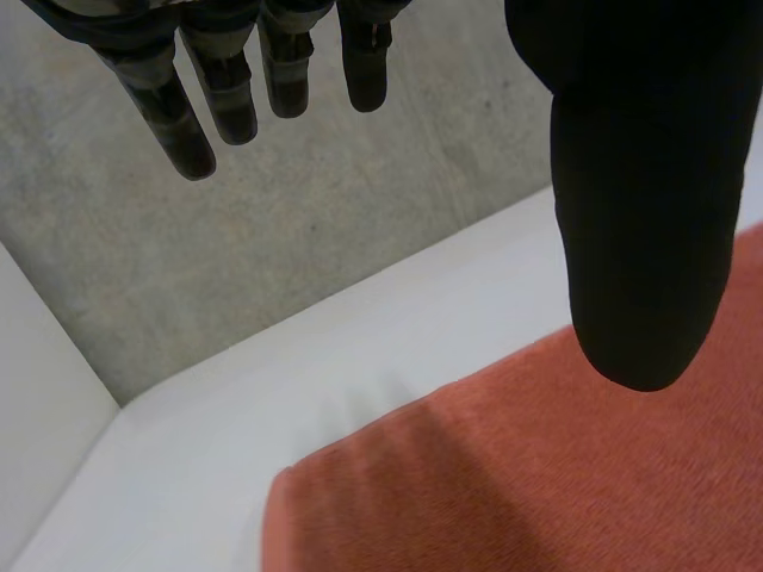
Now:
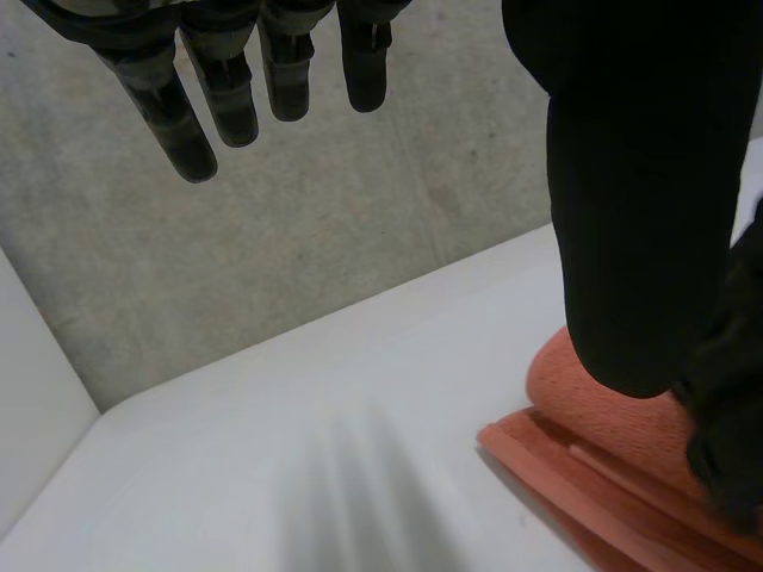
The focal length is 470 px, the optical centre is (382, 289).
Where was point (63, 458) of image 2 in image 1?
[85, 453]
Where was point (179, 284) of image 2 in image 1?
[189, 266]
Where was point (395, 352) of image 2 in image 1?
[426, 315]
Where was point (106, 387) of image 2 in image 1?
[124, 380]
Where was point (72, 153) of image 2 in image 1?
[64, 134]
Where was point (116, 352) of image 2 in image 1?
[130, 342]
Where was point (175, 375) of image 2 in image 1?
[194, 363]
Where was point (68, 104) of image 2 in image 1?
[55, 81]
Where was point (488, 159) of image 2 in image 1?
[503, 110]
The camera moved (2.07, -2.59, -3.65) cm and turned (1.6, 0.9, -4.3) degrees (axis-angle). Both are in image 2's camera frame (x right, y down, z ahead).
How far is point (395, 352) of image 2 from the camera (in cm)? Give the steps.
Match in image 1: (426, 315)
Lens distortion: small
With the camera's turn undone = (426, 315) rotated by (-1.6, -0.9, 4.3) degrees = (416, 331)
Parallax in x = 416 - 395 = 21 px
Pixels from centre = 416 - 382 = 34 px
Depth = (focal length × move right - pixels from centre × move ahead) / parallax = (470 × 2.07 - 34 × (-3.65)) / 21 = (972.9 - (-124.1)) / 21 = 1097 / 21 = 52.2 cm
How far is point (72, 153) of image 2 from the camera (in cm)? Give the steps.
Match in image 1: (64, 134)
Lens distortion: small
With the camera's turn undone = (64, 134) rotated by (-1.6, -0.9, 4.3) degrees = (68, 123)
Parallax in y = 123 - 153 = -30 px
Pixels from centre = 123 - 289 = -166 px
Depth = (focal length × move down - pixels from centre × move ahead) / parallax = (470 × (-2.59) - (-166) × (-3.65)) / (-30) = (-1217.3 - 605.9) / (-30) = -1823.2 / (-30) = 60.8 cm
